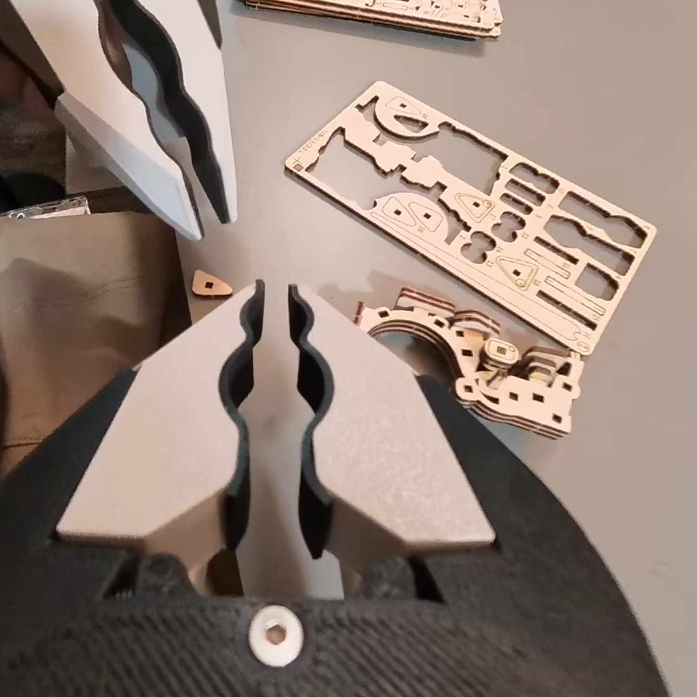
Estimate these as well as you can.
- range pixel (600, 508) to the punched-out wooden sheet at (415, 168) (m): 0.171
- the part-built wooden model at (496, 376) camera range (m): 0.171
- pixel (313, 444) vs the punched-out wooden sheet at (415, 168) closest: pixel (313, 444)
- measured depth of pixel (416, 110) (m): 0.255
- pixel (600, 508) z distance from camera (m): 0.186
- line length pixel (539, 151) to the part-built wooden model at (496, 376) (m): 0.158
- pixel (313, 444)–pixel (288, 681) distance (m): 0.036
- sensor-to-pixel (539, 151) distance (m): 0.262
